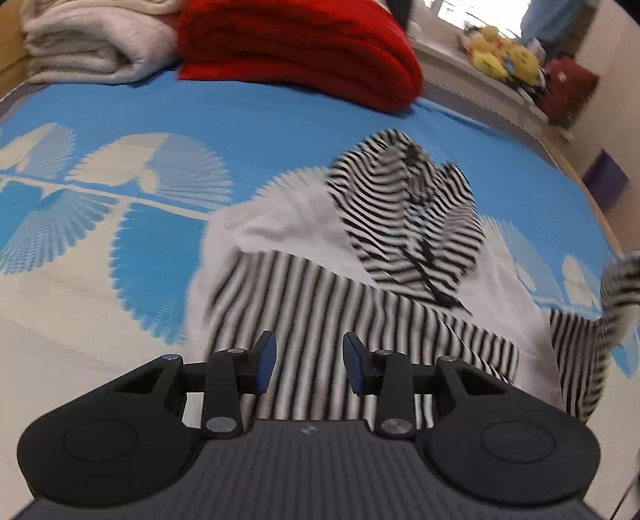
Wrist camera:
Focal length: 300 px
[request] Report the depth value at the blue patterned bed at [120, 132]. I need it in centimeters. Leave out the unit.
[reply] 39.6
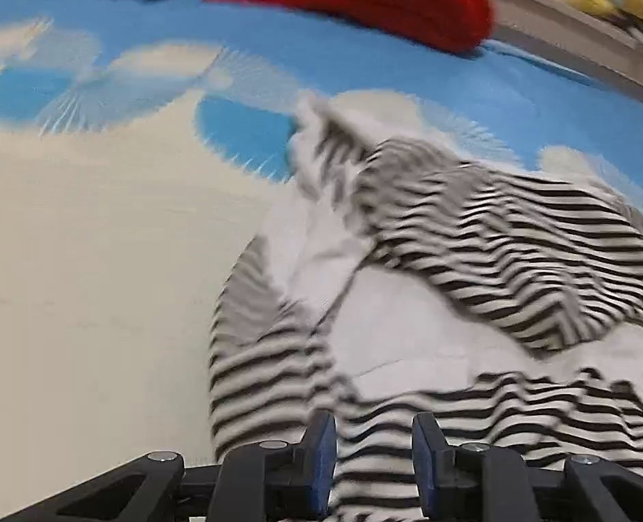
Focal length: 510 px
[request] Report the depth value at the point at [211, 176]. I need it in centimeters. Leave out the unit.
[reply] 47.9
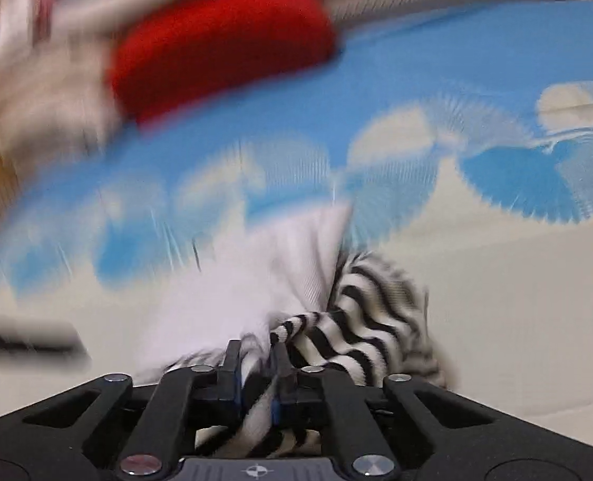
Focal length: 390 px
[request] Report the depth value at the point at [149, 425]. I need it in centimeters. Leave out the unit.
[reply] 6.5
